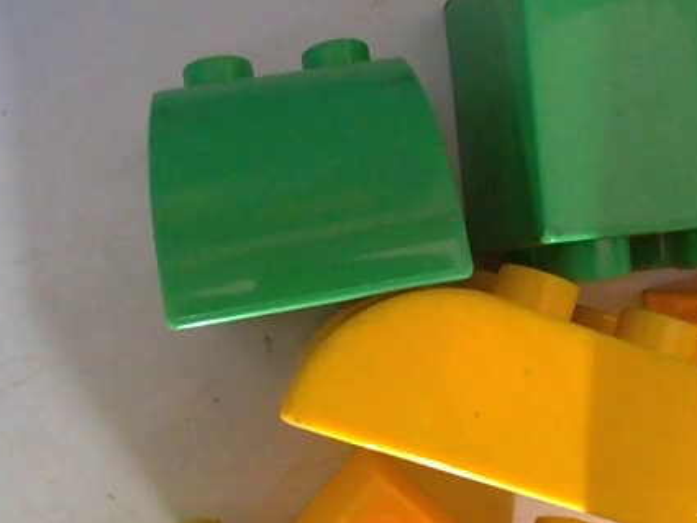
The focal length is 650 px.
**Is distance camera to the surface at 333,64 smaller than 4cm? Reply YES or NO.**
NO

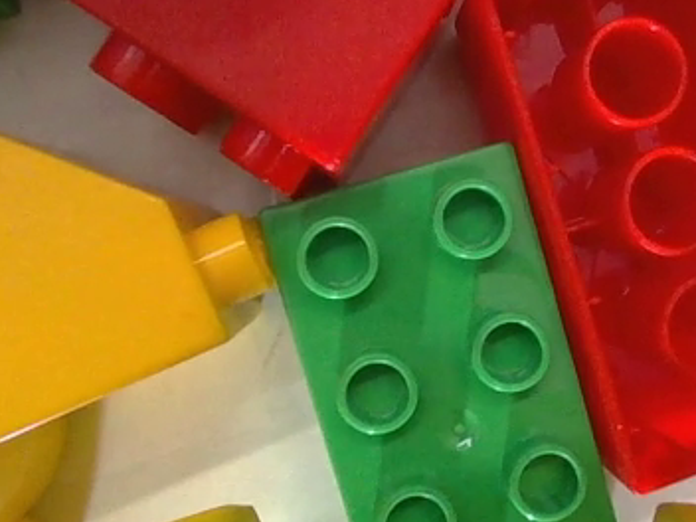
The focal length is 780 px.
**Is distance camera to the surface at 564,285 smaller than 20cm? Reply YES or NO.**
YES

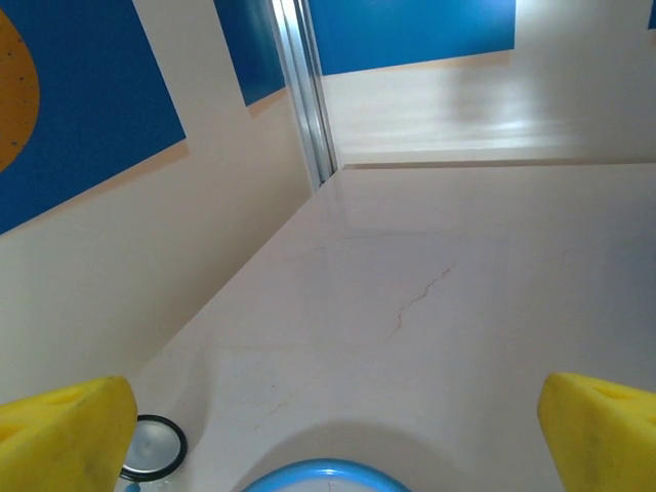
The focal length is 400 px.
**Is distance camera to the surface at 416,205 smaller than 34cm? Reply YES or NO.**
NO

